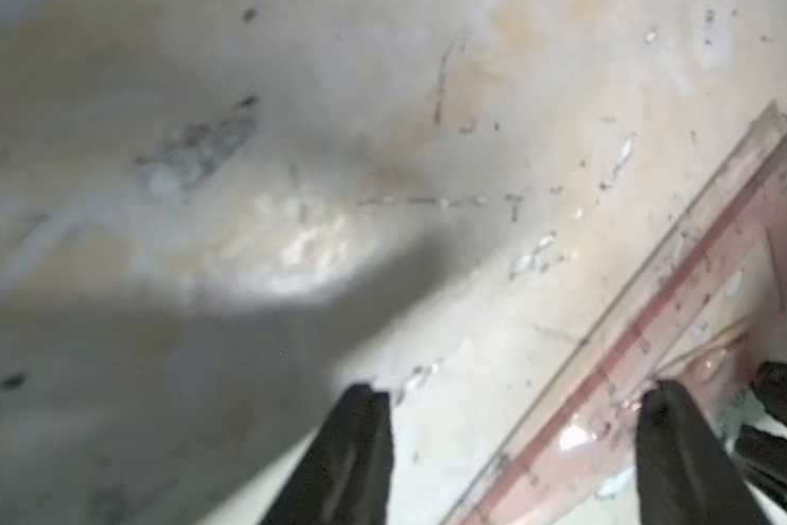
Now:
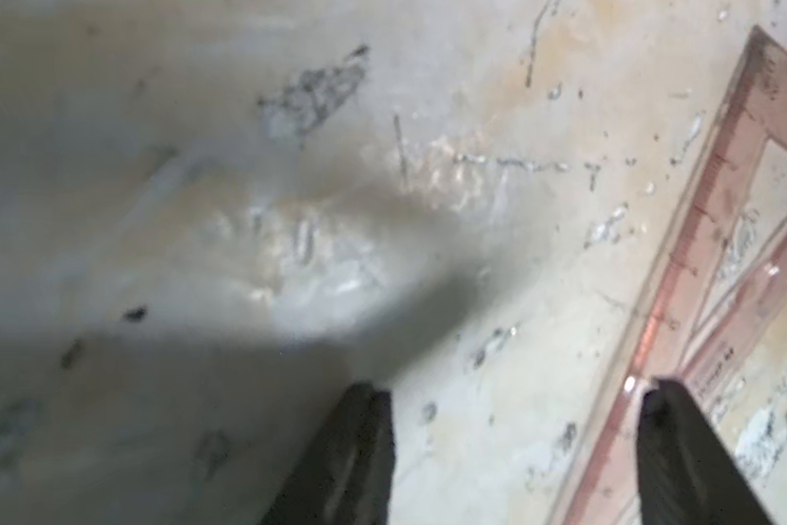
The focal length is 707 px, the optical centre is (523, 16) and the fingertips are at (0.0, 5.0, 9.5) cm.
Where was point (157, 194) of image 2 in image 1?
[29, 260]
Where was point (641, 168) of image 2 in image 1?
[568, 195]
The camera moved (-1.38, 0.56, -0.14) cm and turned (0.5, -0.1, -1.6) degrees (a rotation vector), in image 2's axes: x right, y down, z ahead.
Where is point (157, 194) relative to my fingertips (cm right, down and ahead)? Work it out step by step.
Same point in image 1: (29, 260)
Lens distortion: small
Without the rotation = (29, 260) rotated by (-0.5, 0.1, 1.6) degrees = (23, 253)
Shift in x = 23 - 157 = -134 px
Pixels from centre = 23 - 523 = -500 px
Depth = (focal length * move right - pixels from centre * move ahead) / shift = (707 * (-1.38) - (-500) * (-0.14)) / (-134) = (-975.66 - 70) / (-134) = -1045.66 / (-134) = 7.8 cm
Right of the camera ≈ -4.1 cm
Down from the camera ≈ 1.8 cm
Offset = (right, down, depth) - fingertips = (-4.1, 1.8, 7.8) - (0.0, 5.0, 9.5) = (-4.1, -3.2, -1.7) cm
Between the fingers? no
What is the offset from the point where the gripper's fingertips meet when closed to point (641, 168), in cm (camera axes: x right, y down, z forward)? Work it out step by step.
Same point in image 1: (568, 195)
Lens distortion: small
Without the rotation = (568, 195) rotated by (-0.5, 0.1, 1.6) degrees = (564, 203)
Shift in x = 564 - 641 = -77 px
Pixels from centre = 564 - 523 = 41 px
Depth = (focal length * move right - pixels from centre * move ahead) / shift = (707 * (-1.38) - 41 * (-0.14)) / (-77) = (-975.66 - (-5.74)) / (-77) = -969.92 / (-77) = 12.6 cm
Right of the camera ≈ 2.1 cm
Down from the camera ≈ 2.5 cm
Offset = (right, down, depth) - fingertips = (2.1, 2.5, 12.6) - (0.0, 5.0, 9.5) = (2.1, -2.5, 3.1) cm
Between the fingers? no
